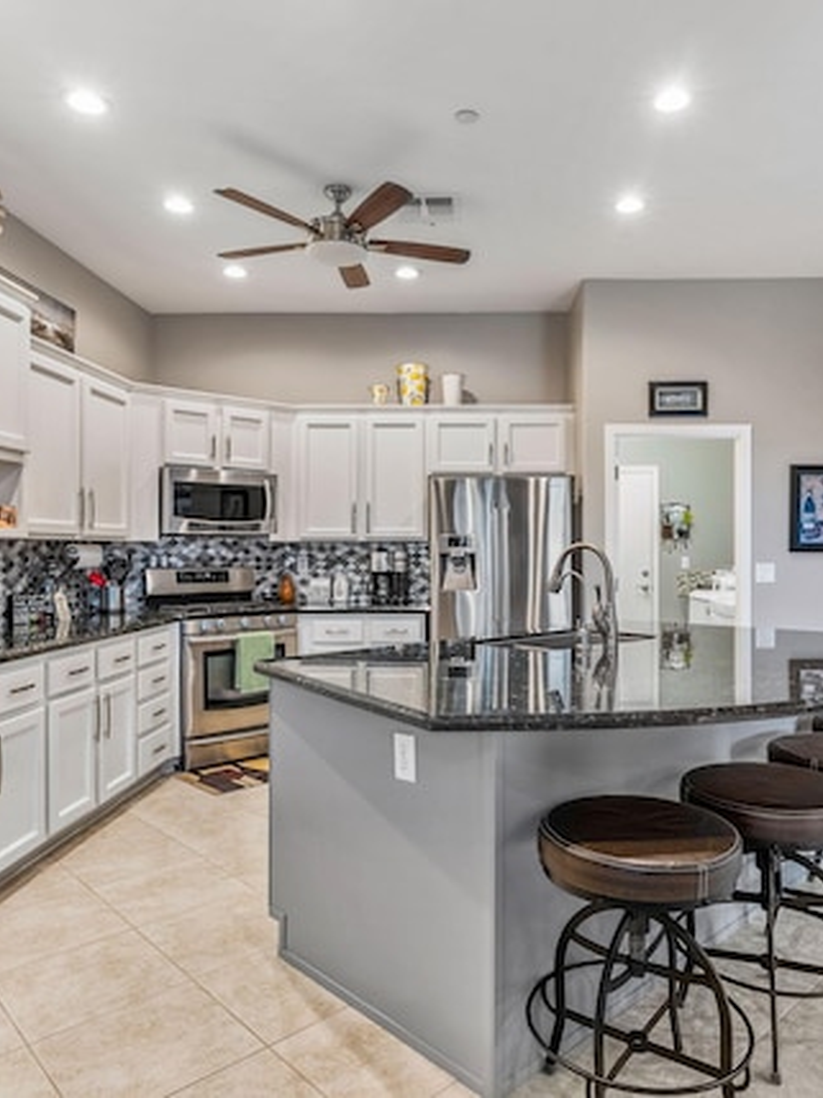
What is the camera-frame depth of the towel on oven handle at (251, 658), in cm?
457.0
